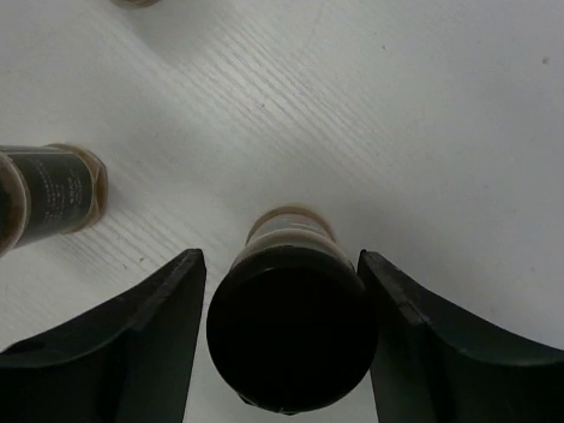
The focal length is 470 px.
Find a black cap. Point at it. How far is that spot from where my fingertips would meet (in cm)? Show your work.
Where the fingertips would meet: pixel (279, 259), depth ~ 14.9 cm
Black cap: pixel (292, 320), depth ~ 10.7 cm
Ahead = object depth - fingertip depth = 10.7 - 14.9 = -4.2 cm
Right of the fingertips ~ 0.3 cm
Down from the fingertips ~ 0.8 cm
Straight-line distance = sqrt(ahead**2 + right**2 + down**2) = sqrt((-4.2)**2 + 0.3**2 + 0.8**2) = 4.3 cm
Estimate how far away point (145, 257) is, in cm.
21.6
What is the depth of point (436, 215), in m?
0.213
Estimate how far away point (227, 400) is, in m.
0.221
